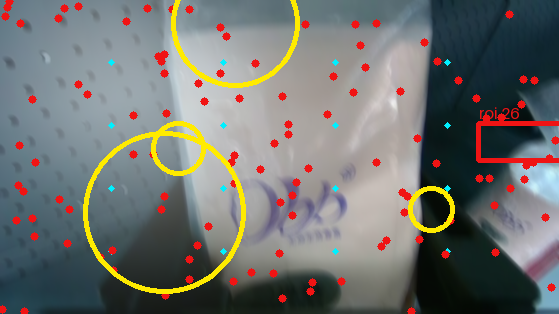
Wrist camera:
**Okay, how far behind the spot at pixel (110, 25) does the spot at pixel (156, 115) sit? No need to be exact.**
About 7 cm.

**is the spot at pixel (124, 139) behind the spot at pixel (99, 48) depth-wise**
Yes.

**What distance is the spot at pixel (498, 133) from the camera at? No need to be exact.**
About 59 cm.

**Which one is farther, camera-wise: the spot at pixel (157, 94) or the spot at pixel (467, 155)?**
The spot at pixel (467, 155).

